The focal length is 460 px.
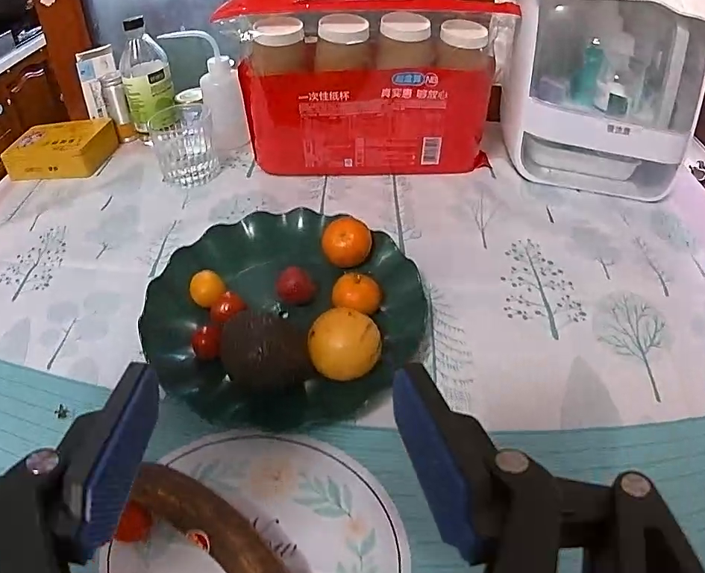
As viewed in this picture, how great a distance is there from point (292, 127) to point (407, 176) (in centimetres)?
15.5

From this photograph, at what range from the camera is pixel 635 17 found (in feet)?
1.23

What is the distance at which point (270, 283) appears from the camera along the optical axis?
0.41m

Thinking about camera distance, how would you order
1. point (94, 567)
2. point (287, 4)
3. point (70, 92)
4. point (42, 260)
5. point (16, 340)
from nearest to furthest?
1. point (94, 567)
2. point (16, 340)
3. point (287, 4)
4. point (42, 260)
5. point (70, 92)

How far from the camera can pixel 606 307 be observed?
40.2cm

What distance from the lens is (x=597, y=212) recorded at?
1.660 ft

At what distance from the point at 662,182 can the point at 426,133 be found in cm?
33.6

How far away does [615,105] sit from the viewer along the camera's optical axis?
1.443 ft

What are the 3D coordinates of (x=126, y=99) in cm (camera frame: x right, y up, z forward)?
(-34.0, 28.6, 59.3)

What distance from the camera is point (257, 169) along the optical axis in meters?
0.57

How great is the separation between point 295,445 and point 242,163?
0.40 m

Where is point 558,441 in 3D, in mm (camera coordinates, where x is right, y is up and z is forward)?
(162, -119, 313)

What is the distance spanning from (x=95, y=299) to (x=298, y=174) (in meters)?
0.28

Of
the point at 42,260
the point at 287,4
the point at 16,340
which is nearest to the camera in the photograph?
the point at 16,340

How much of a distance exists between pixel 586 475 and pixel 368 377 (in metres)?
0.19

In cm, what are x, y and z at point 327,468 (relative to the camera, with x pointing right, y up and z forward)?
(-1.4, -12.7, 30.3)

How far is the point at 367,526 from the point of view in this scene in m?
0.27

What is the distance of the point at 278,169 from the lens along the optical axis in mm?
543

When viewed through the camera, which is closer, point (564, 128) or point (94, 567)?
point (94, 567)

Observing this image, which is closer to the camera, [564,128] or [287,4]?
[287,4]

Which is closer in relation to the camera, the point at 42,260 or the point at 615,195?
the point at 42,260

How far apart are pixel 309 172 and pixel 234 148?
0.14m

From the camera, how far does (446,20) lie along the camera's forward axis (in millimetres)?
425
